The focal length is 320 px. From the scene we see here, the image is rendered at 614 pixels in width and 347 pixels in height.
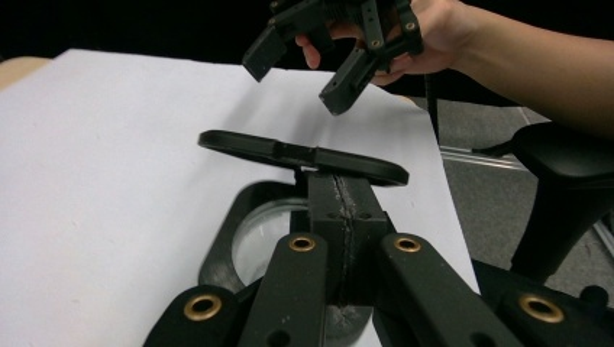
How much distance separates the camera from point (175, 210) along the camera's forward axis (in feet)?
0.845

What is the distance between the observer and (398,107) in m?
0.378

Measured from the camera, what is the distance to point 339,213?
0.275 ft

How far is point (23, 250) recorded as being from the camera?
226 mm

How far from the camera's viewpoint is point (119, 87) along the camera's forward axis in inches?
15.14

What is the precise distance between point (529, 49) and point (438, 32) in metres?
0.102

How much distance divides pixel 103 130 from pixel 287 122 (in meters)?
0.192

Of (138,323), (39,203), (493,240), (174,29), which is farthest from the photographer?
(174,29)

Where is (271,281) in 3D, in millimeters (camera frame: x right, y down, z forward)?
(-7, 21, 60)

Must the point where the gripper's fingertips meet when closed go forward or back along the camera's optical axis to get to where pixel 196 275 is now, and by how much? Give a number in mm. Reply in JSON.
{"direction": "forward", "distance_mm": 105}

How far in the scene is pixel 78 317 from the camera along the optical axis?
0.195m

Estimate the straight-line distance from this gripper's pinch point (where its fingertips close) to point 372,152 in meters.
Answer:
0.216

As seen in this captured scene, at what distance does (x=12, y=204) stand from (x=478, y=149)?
145.0 cm

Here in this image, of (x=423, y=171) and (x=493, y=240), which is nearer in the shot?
(x=423, y=171)

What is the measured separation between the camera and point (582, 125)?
33.1cm

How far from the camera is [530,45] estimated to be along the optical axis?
0.292 m

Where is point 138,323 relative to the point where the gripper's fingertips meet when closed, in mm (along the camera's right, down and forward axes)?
(-115, 86, 81)

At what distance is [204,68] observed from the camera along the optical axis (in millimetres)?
426

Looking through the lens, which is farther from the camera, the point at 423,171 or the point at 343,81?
the point at 423,171

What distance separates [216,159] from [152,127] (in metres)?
0.089

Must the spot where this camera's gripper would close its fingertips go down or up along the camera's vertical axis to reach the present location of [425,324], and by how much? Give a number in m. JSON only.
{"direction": "down", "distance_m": 0.018}

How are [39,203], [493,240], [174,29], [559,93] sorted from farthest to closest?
1. [174,29]
2. [493,240]
3. [559,93]
4. [39,203]

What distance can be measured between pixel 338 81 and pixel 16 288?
0.250m

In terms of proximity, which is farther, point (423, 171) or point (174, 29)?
point (174, 29)

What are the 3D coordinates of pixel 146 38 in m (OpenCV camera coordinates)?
(-0.681, -0.576, 1.326)

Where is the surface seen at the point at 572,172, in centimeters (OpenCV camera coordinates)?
(26.1, -0.1, 30.6)

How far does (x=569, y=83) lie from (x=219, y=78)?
0.386 meters
